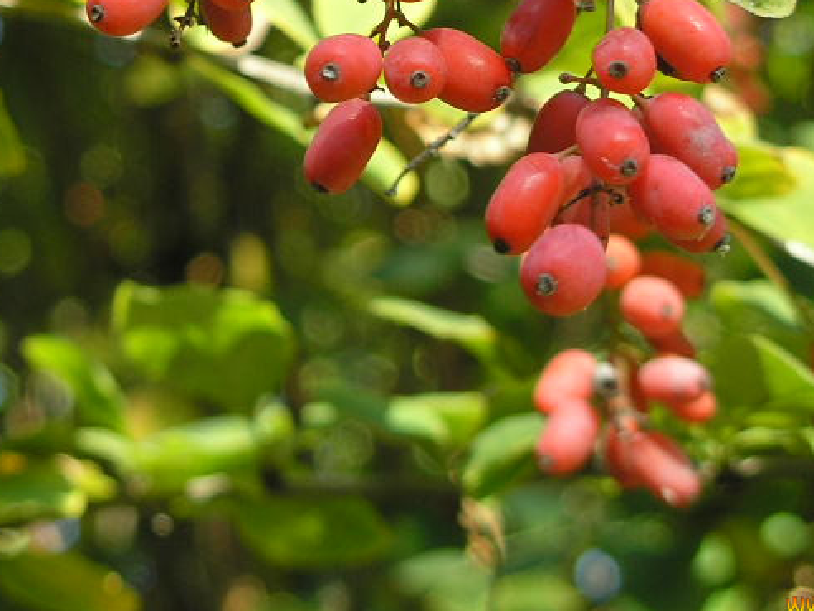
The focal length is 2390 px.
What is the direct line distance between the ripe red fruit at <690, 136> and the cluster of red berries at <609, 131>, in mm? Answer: ~10 mm
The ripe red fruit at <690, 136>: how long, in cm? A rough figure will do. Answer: It comes to about 1 cm.
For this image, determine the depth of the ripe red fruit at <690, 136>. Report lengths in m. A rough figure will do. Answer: Somewhere near 0.23 m.
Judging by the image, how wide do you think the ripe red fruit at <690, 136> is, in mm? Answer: It measures about 6 mm.
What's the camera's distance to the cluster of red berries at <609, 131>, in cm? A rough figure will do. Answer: Its depth is about 23 cm.
